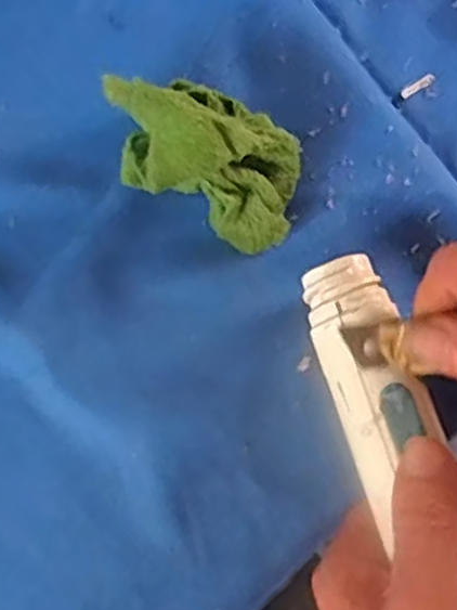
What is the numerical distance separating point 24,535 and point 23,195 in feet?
0.460

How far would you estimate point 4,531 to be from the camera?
302mm

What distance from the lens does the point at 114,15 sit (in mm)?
355

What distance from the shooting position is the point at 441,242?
323 mm

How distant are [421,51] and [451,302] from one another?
14.3 cm

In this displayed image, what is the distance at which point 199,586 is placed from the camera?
29.5 cm

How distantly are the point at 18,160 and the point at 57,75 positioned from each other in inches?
1.73

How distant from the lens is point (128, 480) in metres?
0.305

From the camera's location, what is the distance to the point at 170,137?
11.62 inches

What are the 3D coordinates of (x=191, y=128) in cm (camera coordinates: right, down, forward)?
(-1.4, -6.8, 29.2)

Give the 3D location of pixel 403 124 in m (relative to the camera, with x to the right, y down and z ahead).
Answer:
(0.078, -0.081, 0.338)

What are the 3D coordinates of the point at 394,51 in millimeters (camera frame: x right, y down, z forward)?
(77, -118, 350)

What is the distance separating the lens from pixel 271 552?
29.9 centimetres

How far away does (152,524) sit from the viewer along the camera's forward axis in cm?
30.2

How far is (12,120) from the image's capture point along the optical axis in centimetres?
33.6
